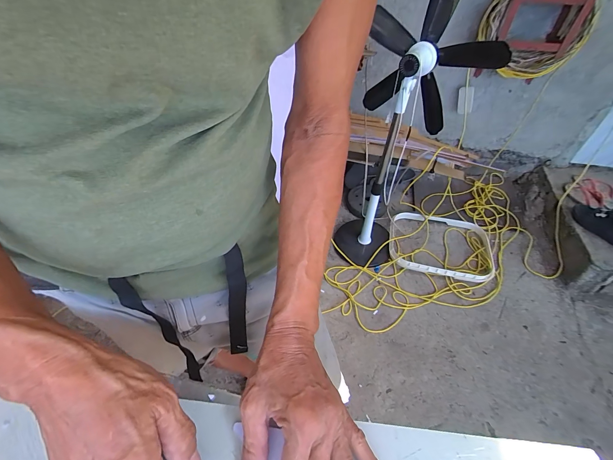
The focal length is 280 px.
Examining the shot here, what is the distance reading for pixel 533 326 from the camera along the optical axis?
3.666 ft

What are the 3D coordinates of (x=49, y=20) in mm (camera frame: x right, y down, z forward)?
(-118, -96, 130)

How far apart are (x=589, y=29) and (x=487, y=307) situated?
3.179 feet

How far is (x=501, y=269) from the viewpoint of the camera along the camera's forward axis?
1247 mm

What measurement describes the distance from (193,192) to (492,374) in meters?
1.208

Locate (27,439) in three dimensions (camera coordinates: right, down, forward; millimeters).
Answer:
(-264, 197, 268)

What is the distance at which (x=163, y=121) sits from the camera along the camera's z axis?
0.694 ft

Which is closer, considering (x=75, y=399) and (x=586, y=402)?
(x=75, y=399)

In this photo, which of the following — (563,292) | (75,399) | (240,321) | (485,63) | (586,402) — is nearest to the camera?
(75,399)

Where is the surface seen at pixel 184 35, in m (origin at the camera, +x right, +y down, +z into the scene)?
(-0.066, -0.106, 0.155)

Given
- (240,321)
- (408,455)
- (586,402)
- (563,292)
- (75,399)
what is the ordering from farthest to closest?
(563,292)
(586,402)
(240,321)
(408,455)
(75,399)

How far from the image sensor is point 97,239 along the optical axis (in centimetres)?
22.7

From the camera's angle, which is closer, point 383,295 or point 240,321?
point 240,321

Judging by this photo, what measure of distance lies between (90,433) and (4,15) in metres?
0.230

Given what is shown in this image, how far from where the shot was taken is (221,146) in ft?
0.782

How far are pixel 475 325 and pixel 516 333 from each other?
0.473ft

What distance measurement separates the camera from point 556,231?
1.256 metres

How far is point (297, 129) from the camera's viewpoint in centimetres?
31.0

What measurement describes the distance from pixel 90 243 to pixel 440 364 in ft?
3.763

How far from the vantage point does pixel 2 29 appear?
0.129m

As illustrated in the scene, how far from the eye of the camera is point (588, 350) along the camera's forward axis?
1.052 metres

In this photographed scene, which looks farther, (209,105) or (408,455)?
(408,455)

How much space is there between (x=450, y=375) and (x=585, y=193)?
1.158 meters
